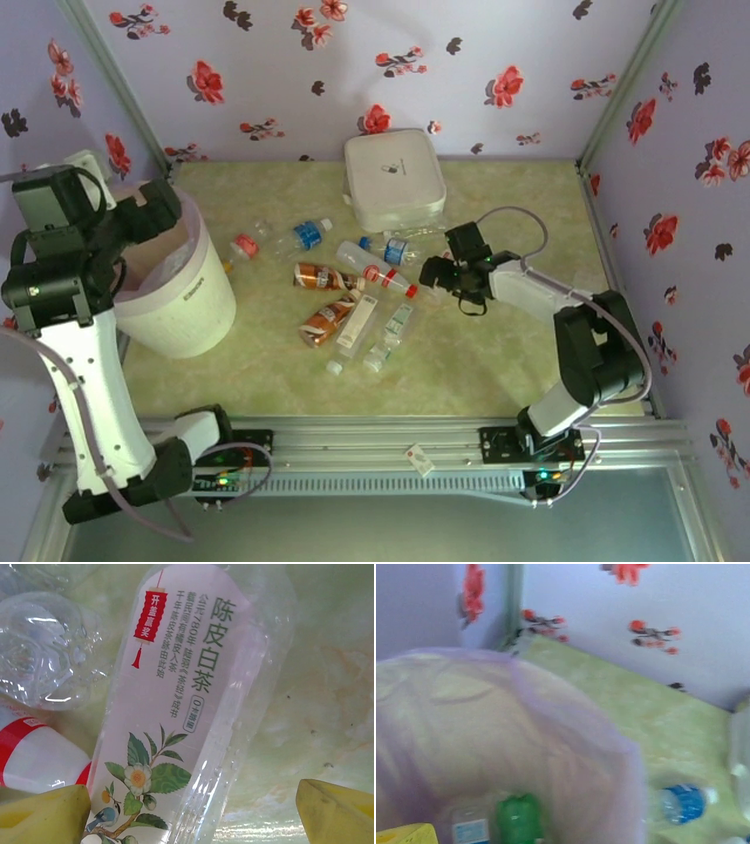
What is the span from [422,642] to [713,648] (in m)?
0.519

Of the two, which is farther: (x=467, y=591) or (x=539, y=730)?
(x=467, y=591)

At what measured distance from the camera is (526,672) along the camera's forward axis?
0.928 ft

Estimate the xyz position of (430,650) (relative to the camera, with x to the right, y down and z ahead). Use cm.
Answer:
(-11.0, -4.4, 27.4)

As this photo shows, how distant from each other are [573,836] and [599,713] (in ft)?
0.667

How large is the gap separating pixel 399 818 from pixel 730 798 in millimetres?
546

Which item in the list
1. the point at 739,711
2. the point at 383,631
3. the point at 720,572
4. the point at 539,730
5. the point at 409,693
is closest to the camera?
the point at 409,693

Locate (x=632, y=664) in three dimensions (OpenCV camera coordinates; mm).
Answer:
(160, -90, 715)

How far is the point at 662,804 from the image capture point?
514 mm

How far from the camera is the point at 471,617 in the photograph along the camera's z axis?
0.581m

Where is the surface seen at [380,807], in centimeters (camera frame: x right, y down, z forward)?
(-19.7, 11.2, 35.0)

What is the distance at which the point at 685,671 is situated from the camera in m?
0.678

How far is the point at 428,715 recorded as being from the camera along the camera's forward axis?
0.326 m

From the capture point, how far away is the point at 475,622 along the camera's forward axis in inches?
23.49

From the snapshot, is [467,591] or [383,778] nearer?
[383,778]

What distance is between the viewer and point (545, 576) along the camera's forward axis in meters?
0.633

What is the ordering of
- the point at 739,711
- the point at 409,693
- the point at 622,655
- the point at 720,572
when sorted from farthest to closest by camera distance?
the point at 622,655 > the point at 739,711 > the point at 720,572 > the point at 409,693

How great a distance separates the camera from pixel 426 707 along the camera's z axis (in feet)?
1.033

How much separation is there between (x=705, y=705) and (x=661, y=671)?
0.127 metres

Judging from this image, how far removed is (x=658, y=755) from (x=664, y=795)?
0.335 feet

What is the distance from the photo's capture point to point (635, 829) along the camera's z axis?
207 mm

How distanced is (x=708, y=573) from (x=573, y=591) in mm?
252

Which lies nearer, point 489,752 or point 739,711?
point 489,752
